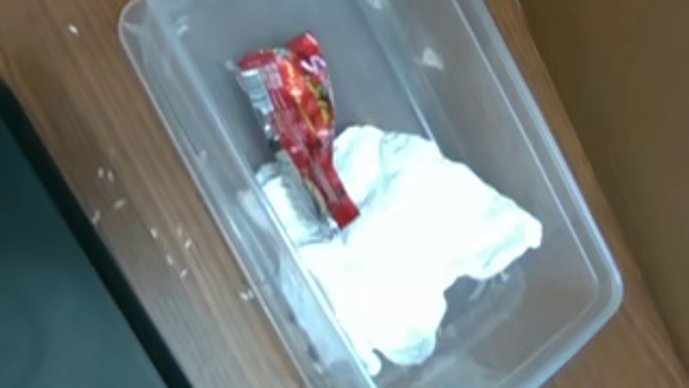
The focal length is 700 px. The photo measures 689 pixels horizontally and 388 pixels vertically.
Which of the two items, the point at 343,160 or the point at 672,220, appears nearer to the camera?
the point at 343,160

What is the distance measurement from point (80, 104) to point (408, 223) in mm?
227

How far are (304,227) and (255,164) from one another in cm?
5.5

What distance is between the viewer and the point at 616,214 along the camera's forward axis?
616 millimetres

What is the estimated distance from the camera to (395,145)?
1.584ft

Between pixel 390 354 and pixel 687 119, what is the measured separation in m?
0.268

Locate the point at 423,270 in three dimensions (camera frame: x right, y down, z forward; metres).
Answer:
(0.052, 0.052, 0.483)

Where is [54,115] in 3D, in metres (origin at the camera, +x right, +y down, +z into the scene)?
(-0.182, -0.049, 0.422)

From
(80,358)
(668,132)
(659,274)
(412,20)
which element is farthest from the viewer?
(659,274)

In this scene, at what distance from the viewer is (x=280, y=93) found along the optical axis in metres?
0.460

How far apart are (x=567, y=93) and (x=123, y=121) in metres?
0.368

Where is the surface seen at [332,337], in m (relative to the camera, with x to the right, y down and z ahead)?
(-0.008, 0.087, 0.425)

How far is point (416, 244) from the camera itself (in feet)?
1.562

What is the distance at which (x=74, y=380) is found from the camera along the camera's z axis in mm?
412

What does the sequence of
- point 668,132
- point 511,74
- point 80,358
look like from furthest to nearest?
point 668,132, point 511,74, point 80,358

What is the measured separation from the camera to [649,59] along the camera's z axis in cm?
52.7

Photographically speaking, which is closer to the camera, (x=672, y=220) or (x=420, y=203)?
(x=420, y=203)

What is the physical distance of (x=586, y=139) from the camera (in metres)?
0.608

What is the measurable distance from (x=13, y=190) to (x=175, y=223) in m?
0.102

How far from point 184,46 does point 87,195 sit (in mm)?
118

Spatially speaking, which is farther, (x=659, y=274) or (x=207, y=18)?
(x=659, y=274)

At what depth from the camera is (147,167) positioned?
17.53 inches

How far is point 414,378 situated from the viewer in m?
0.506
